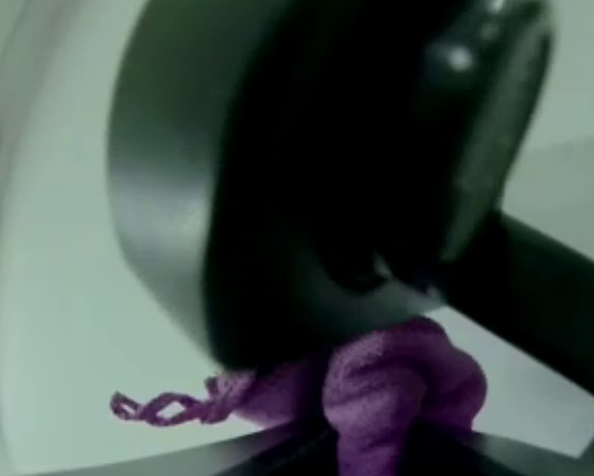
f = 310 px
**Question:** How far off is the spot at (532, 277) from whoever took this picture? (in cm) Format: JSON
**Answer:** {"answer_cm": 8.1}

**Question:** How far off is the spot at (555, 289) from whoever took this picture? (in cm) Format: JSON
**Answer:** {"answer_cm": 7.6}

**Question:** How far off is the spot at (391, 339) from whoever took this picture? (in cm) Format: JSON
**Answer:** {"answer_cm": 9.0}

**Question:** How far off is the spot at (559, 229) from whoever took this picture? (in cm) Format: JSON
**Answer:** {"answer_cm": 13.7}

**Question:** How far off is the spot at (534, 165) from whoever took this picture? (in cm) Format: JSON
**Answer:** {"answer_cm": 14.8}

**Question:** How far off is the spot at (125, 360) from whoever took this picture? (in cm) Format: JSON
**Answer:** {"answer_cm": 37.1}

